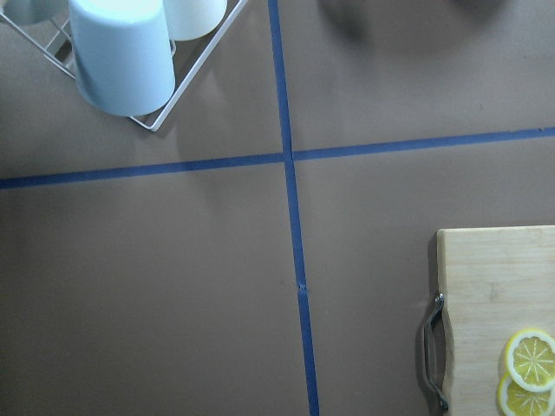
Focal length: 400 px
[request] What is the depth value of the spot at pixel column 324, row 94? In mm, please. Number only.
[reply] 417
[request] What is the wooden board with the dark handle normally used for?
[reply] cutting
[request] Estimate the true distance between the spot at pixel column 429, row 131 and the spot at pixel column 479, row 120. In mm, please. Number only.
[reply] 54
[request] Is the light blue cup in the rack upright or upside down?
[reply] upside down
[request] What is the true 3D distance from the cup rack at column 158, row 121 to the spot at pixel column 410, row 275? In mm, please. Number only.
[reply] 299
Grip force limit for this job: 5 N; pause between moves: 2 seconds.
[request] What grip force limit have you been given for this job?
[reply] 5 N
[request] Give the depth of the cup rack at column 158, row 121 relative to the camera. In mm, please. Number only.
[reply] 404
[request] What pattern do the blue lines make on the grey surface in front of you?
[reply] a cross or grid
